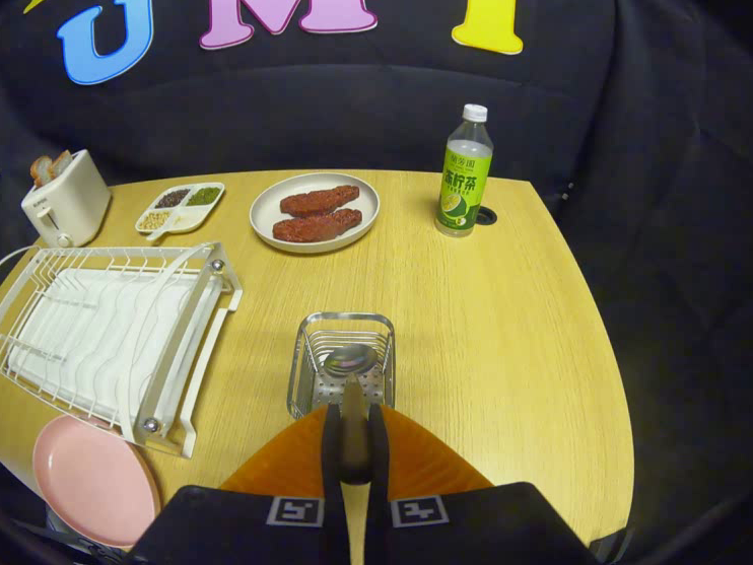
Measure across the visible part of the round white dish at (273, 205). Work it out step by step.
True size ≈ 19.7 cm
Opposite edges: (249, 216), (378, 209)
Size in the image = √((378 - 249)² + (216 - 209)²) = 129 px
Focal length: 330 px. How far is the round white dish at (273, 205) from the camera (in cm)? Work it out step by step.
Depth = focal length × true size / size in the image = 330 × 19.7 / 129 = 50.4 cm
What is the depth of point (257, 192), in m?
0.565
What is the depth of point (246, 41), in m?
0.437
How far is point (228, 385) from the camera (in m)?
0.302
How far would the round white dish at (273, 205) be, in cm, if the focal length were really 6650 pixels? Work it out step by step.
Depth = focal length × true size / size in the image = 6650 × 19.7 / 129 = 1015.5 cm
